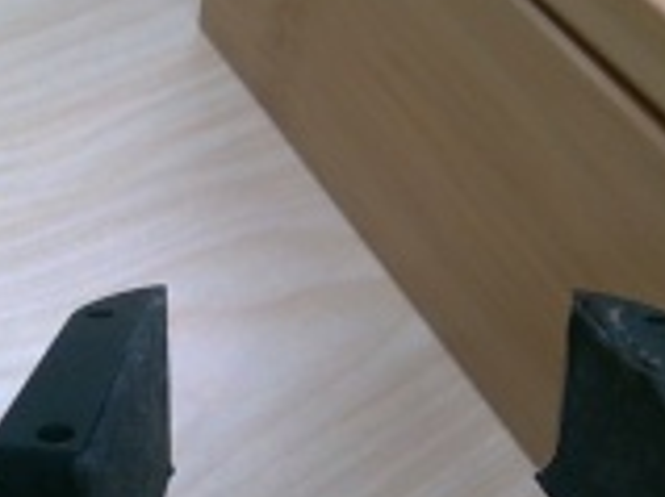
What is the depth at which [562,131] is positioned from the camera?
144mm

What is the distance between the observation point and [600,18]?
5.21 inches

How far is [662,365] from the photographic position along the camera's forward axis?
0.086 meters

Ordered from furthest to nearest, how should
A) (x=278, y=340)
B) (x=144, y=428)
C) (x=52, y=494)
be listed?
1. (x=278, y=340)
2. (x=144, y=428)
3. (x=52, y=494)

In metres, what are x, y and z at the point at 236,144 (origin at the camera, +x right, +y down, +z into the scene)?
(-0.023, -0.024, 0.215)

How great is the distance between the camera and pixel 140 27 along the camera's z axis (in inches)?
9.19

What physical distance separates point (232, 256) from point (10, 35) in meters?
0.083

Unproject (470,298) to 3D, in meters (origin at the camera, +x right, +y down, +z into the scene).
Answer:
(0.026, 0.010, 0.177)

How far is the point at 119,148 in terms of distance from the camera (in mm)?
207

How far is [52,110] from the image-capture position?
210 mm

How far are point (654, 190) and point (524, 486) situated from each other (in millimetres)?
69

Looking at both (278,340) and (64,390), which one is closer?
(64,390)

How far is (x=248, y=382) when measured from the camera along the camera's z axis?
17.6 centimetres

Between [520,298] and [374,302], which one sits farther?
[374,302]

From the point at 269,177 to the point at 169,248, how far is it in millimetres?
32

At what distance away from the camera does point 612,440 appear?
0.297 feet

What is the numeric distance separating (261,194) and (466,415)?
6.8 centimetres

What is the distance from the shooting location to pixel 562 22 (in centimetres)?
14.1

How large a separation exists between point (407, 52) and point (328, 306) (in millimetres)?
54

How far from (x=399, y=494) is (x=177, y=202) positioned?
0.080 metres

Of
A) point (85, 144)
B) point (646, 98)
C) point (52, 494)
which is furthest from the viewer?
point (85, 144)

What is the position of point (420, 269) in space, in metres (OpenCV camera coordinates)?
(0.018, 0.005, 0.189)

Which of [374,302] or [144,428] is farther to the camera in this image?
[374,302]
